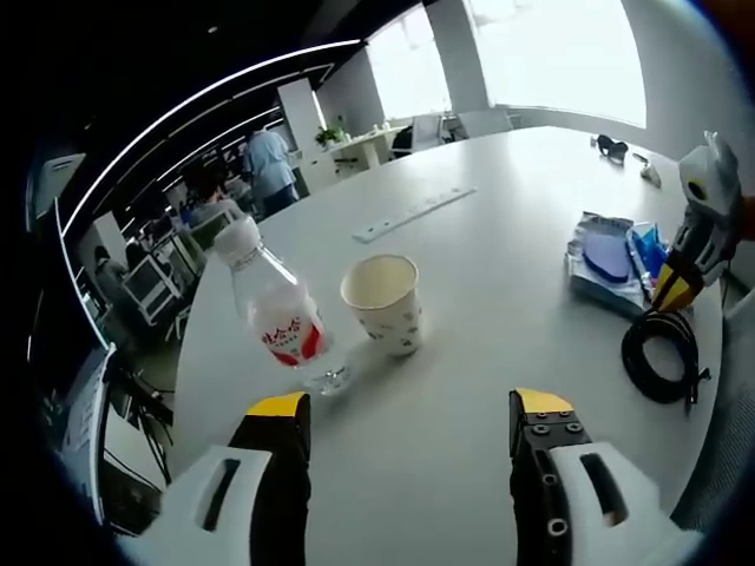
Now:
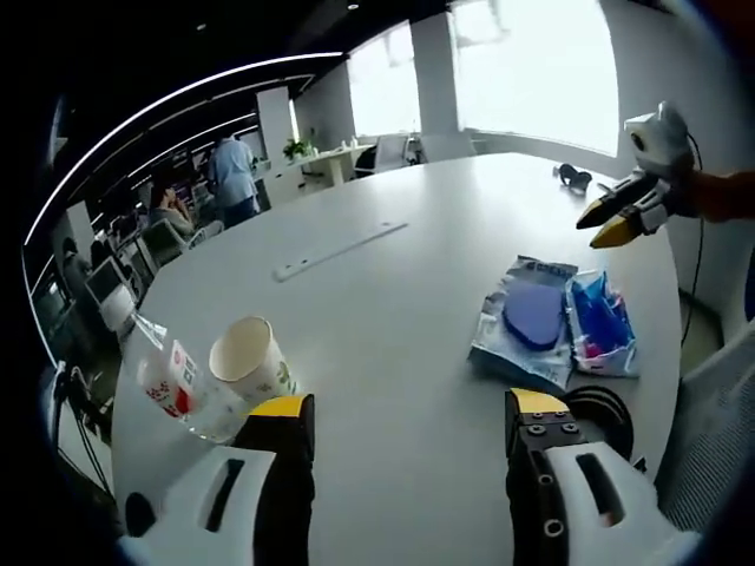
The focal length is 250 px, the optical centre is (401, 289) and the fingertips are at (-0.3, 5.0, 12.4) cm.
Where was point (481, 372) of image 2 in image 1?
[579, 299]
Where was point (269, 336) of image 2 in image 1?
[413, 266]
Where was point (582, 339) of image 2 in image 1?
[646, 274]
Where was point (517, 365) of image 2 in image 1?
[607, 290]
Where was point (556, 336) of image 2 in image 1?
[627, 272]
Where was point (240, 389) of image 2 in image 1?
[378, 321]
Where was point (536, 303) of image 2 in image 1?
[606, 248]
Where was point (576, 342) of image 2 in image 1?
[643, 277]
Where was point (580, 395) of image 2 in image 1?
[655, 315]
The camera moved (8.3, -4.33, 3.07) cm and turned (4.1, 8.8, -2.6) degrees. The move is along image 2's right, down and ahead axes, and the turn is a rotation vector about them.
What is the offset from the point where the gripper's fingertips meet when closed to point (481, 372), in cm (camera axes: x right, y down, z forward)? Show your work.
Match in image 1: (579, 299)
Lens distortion: large, but it mostly cancels out here
Corrected for the turn = (579, 299) rotated by (-4.1, -8.8, 2.6) degrees = (526, 322)
Parallax in y = 322 - 372 = -50 px
Pixels from centre = 322 - 289 = 33 px
Depth = (focal length · move down - pixels from centre · move ahead) / parallax = (250 · (-4.33) - 33 · 3.07) / (-50) = (-1082.5 - 101.31) / (-50) = -1183.81 / (-50) = 23.7 cm
Right of the camera ≈ 8.1 cm
Down from the camera ≈ 8.4 cm
Offset = (right, down, depth) - fingertips = (8.1, 8.4, 23.7) - (-0.3, 5.0, 12.4) = (8.4, 3.4, 11.3) cm
Would closing now pinch that exact spot? no
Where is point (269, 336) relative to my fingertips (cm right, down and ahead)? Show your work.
Match in image 1: (413, 266)
Lens distortion: too large to triangulate
Estimated depth ≈ 19.0 cm
Right of the camera ≈ -11.3 cm
Down from the camera ≈ 4.0 cm
Offset = (right, down, depth) - fingertips = (-11.3, 4.0, 19.0) - (-0.3, 5.0, 12.4) = (-11.0, -1.0, 6.6) cm
Would closing now pinch that exact spot? no
